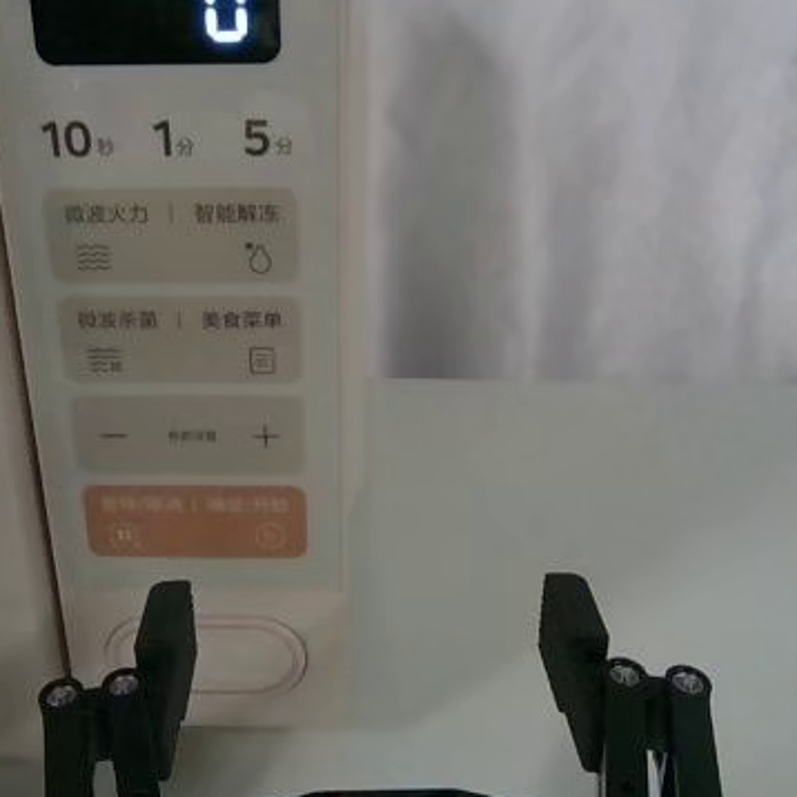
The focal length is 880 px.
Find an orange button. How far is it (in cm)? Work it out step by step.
Location: (132, 519)
Opposite edges: (87, 522), (306, 522)
Size in the image = 306 - 87 = 219 px
Physical size ≈ 5.8 cm
Distance from the camera = focal length * physical size / size in the image = 880 * 5.8 / 219 = 23.3 cm
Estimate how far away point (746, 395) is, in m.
0.48
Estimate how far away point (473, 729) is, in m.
0.28
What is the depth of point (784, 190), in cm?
53.4
